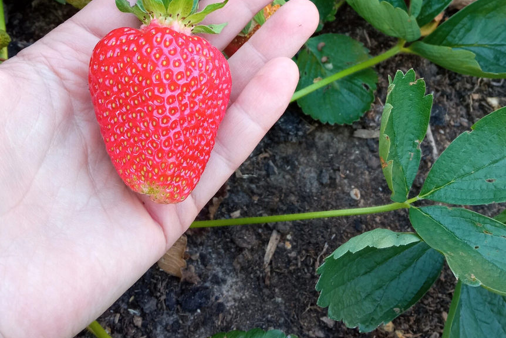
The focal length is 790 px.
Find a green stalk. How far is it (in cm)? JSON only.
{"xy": [302, 216], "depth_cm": 33.0}
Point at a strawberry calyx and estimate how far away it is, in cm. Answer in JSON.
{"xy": [170, 4], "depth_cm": 28.4}
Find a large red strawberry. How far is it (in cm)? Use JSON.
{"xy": [159, 90], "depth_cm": 27.4}
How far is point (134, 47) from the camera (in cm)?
27.7
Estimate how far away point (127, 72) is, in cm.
27.6
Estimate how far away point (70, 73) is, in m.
0.316
